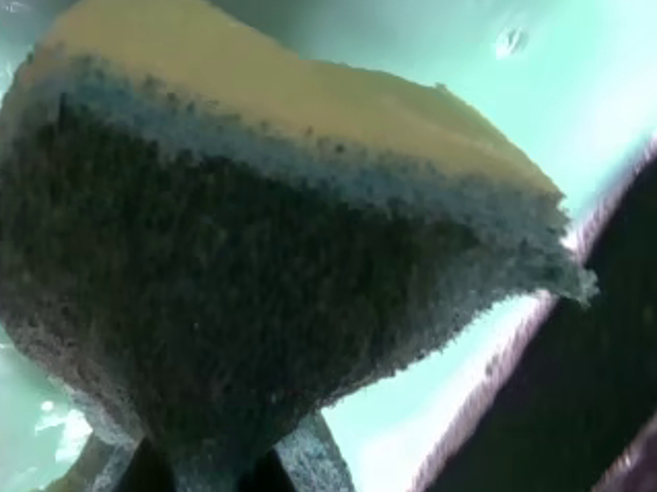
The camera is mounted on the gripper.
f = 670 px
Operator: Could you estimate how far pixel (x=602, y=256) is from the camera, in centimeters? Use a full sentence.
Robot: Pixel (x=602, y=256) is at a depth of 17.1 cm.
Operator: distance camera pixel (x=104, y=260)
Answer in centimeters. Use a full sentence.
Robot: Along the camera's viewing axis, pixel (x=104, y=260) is 7.6 cm out.
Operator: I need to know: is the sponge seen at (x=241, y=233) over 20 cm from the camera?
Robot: nope
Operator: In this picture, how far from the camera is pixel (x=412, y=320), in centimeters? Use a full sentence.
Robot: Pixel (x=412, y=320) appears at a camera distance of 8.4 cm.
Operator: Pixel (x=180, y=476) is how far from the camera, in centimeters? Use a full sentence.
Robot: Along the camera's viewing axis, pixel (x=180, y=476) is 8.2 cm out.
